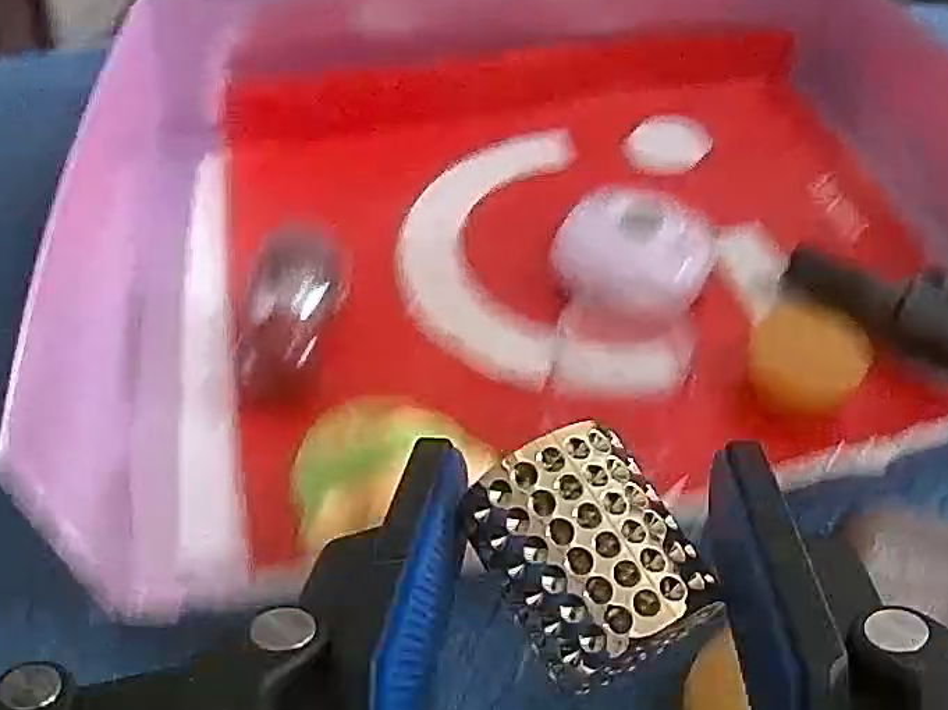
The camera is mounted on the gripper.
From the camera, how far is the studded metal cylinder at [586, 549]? Approx. 4 in.
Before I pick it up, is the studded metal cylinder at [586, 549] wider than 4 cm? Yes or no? No.
